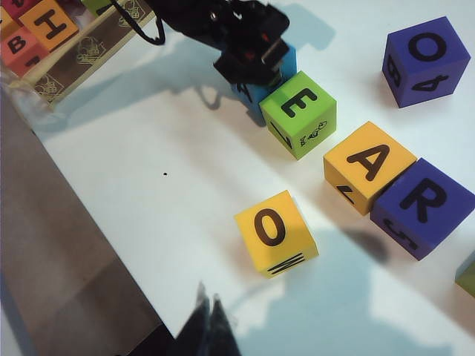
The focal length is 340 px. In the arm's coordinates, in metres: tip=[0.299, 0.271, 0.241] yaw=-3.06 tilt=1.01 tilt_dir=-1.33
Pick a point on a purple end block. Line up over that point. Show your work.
Purple end block: pixel (424, 204)
Spot straight below the gripper: (293, 328)
Offset right in the picture: about 0.104 m
Offset up in the picture: about 0.084 m
Picture right, in the arm's axes = (cos(yaw), sin(yaw)) = (cos(-3.06), sin(-3.06)) = (-0.997, -0.082)
Picture up, in the arm's axes = (-sin(yaw), cos(yaw)) = (0.082, -0.997)
Move = offset right * picture right + offset up * picture up = 0.104 * (-0.997, -0.082) + 0.084 * (0.082, -0.997) = (-0.097, -0.092) m
Goal = tip + move = (0.299, 0.271) + (-0.097, -0.092) = (0.202, 0.179) m
Length of the move = sqrt((-0.097)^2 + (-0.092)^2) = 0.134 m
Already lined up (within 0.02 m)? 0.134 >= 0.02, so no
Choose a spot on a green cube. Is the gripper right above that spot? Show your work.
Green cube: pixel (299, 111)
Spot straight below the gripper: (293, 328)
Offset right in the picture: about 0.019 m
Offset up in the picture: about 0.176 m
Picture right, in the arm's axes = (cos(yaw), sin(yaw)) = (cos(-3.06), sin(-3.06)) = (-0.997, -0.082)
Picture up, in the arm's axes = (-sin(yaw), cos(yaw)) = (0.082, -0.997)
Move = offset right * picture right + offset up * picture up = 0.019 * (-0.997, -0.082) + 0.176 * (0.082, -0.997) = (-0.005, -0.177) m
Goal = tip + move = (0.299, 0.271) + (-0.005, -0.177) = (0.294, 0.094) m
Length of the move = sqrt((-0.005)^2 + (-0.177)^2) = 0.177 m
Lined up (within 0.02 m)? 0.177 >= 0.02, so no
